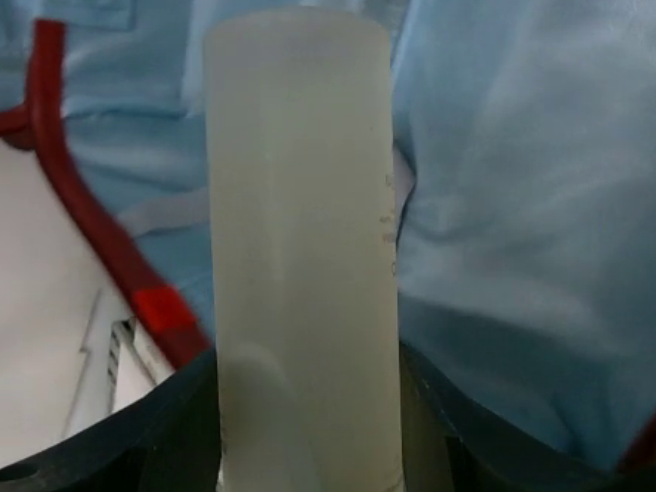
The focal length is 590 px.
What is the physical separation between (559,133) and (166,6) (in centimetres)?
28.9

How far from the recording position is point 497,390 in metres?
0.256

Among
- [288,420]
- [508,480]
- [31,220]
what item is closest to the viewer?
[508,480]

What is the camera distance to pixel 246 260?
0.401ft

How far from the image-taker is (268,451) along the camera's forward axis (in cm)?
11.9

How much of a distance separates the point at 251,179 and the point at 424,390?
5.5 centimetres

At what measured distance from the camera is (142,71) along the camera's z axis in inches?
16.28

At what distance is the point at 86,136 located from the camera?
40.3cm

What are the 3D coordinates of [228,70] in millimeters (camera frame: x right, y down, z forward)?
(-21, -37, 125)

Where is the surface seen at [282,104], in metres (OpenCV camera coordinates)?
(-0.009, -0.028, 0.120)

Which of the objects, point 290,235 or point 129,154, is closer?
point 290,235

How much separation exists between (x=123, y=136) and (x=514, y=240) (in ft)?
0.935

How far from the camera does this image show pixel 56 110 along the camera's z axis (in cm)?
38.8

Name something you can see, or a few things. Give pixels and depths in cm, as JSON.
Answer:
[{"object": "frosted bottle", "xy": [302, 207], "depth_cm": 11.9}]

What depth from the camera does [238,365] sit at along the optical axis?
123 mm

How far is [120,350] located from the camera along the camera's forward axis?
0.671 metres

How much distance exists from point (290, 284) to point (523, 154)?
0.491 feet

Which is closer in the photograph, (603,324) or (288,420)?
(288,420)
